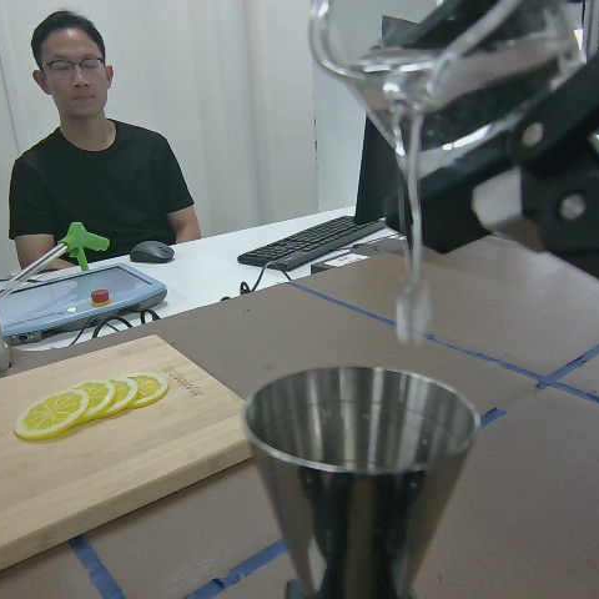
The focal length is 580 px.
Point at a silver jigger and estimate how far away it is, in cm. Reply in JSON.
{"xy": [361, 448], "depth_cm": 17.3}
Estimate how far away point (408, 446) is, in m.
0.170
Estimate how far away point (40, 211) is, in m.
1.555
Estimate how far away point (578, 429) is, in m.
0.457
